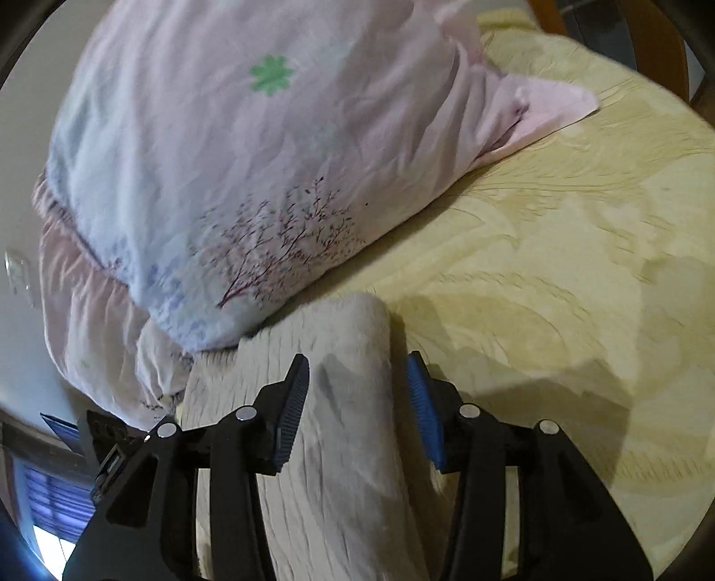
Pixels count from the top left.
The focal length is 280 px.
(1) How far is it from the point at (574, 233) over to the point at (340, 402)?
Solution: roughly 150 mm
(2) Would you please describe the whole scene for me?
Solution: A black gripper with two fingers reaches in from the bottom of the view, around a beige, wrinkled piece of fabric. Behind it are pale pink and bluish pillows or cushions, with a branch-like print and a small green clover shape on the nearer one. Yellow patterned fabric stretches across the right side, and part of a window with blue blinds shows at the lower left.
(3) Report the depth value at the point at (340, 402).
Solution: roughly 129 mm
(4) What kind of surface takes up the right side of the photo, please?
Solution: Pale yellow patterned fabric
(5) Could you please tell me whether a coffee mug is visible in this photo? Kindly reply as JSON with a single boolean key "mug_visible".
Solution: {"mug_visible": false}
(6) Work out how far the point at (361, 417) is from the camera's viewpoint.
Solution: roughly 120 mm
